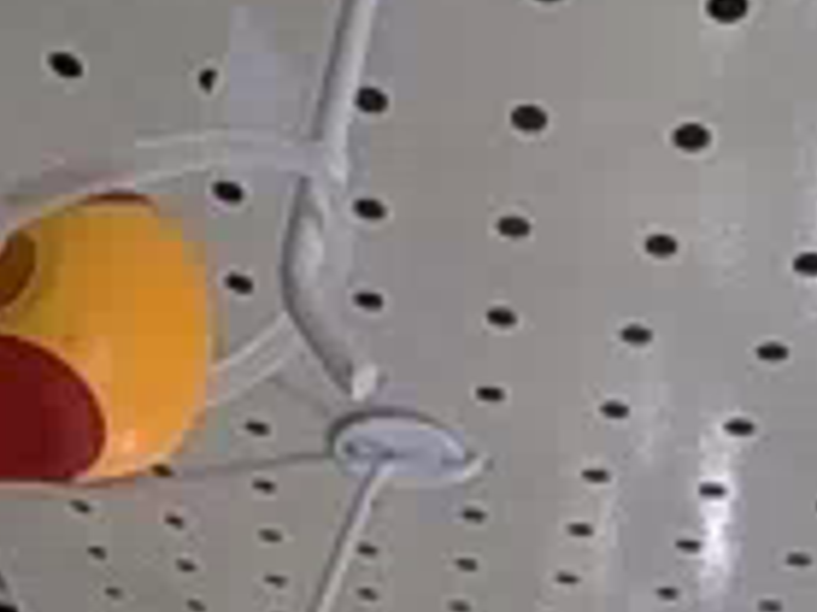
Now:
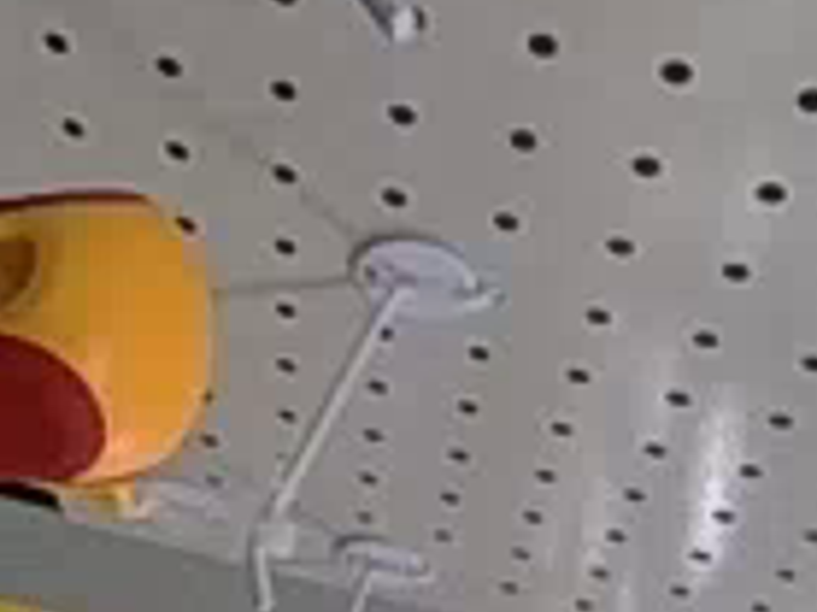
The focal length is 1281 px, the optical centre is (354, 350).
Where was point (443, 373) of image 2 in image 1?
[437, 536]
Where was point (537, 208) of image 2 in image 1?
[523, 380]
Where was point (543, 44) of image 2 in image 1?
[514, 225]
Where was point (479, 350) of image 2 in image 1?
[472, 512]
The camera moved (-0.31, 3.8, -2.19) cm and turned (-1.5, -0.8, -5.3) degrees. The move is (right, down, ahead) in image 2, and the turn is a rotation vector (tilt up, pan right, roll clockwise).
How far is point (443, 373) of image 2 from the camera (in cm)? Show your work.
In image 1: (437, 536)
Lens distortion: small
Corrected for the turn = (437, 536) rotated by (1.5, 0.8, 5.3) degrees = (439, 510)
Parallax in y = 510 - 373 = 137 px
Pixels from centre = 510 - 350 = 160 px
Depth = (focal length × move down - pixels from centre × move ahead) / parallax = (1281 × 3.8 - 160 × (-2.19)) / 137 = (4867.8 - (-350.4)) / 137 = 5218.2 / 137 = 38.1 cm
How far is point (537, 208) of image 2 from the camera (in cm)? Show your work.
In image 1: (523, 380)
Lens distortion: small
Corrected for the turn = (523, 380) rotated by (1.5, 0.8, 5.3) degrees = (539, 363)
Parallax in y = 363 - 208 = 155 px
Pixels from centre = 363 - 350 = 13 px
Depth = (focal length × move down - pixels from centre × move ahead) / parallax = (1281 × 3.8 - 13 × (-2.19)) / 155 = (4867.8 - (-28.47)) / 155 = 4896.27 / 155 = 31.6 cm
